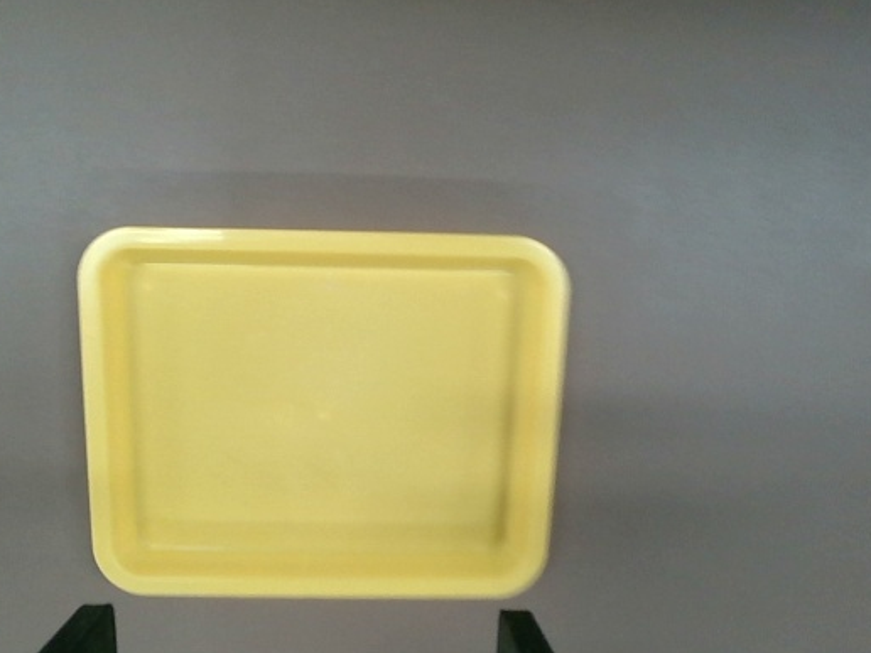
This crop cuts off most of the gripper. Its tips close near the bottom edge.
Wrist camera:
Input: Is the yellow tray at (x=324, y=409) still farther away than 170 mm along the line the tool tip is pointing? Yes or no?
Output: yes
